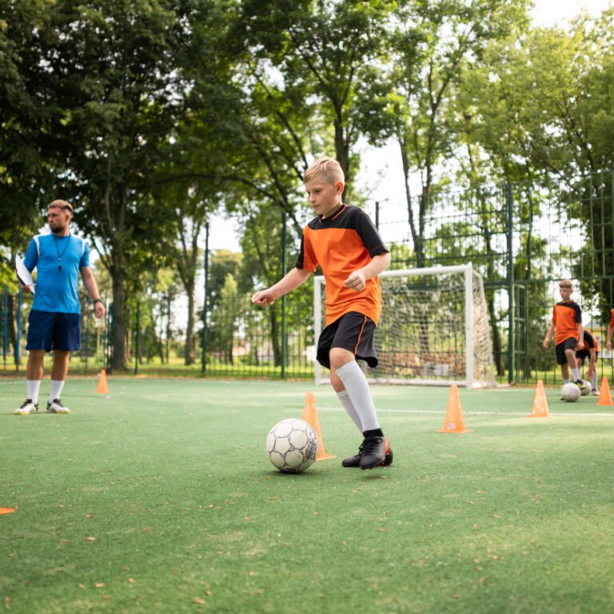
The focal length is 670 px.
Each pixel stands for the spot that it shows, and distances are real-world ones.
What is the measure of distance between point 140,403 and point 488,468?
22.0 feet

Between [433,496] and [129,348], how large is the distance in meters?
24.4

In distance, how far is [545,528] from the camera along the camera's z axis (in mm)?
2525

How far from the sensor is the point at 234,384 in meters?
16.9

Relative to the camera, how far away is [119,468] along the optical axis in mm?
4027

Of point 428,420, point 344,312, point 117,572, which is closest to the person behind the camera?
point 117,572

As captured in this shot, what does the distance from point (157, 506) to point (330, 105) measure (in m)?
21.2

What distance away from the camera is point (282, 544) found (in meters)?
2.33

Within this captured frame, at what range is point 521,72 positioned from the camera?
23.1m

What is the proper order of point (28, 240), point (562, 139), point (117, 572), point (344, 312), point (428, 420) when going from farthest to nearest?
point (562, 139), point (28, 240), point (428, 420), point (344, 312), point (117, 572)

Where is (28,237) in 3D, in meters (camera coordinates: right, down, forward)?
(-8.12, -2.01, 19.47)

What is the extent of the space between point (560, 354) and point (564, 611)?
1021 centimetres

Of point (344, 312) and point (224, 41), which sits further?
point (224, 41)

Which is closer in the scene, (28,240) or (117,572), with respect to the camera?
(117,572)

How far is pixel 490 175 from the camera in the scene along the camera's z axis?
2631 cm

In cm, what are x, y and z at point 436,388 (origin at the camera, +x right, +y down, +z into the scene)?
(285, 180, 1467)

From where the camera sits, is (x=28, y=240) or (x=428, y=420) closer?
(x=428, y=420)

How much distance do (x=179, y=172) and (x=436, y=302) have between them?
10.8m

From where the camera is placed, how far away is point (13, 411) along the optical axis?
7855mm

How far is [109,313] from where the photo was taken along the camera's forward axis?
21.5 meters

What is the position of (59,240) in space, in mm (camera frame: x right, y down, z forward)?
(-2661, -718, 7188)

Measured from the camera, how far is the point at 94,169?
20641 mm

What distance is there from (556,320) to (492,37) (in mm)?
16710
